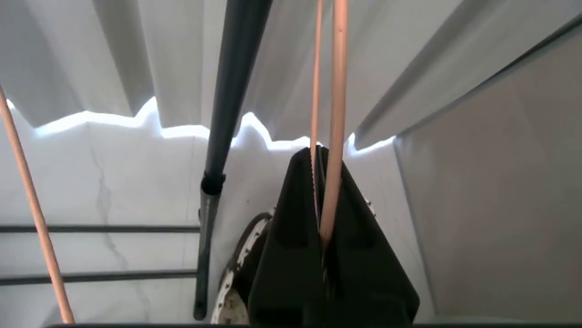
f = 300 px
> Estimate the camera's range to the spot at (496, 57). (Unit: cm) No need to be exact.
~91 cm
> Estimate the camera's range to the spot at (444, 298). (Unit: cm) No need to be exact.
~115 cm
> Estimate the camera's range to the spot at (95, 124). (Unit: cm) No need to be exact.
~103 cm
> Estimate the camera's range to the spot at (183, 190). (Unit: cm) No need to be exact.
~105 cm
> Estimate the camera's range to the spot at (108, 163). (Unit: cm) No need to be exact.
~101 cm
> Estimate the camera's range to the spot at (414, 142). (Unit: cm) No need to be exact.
~135 cm
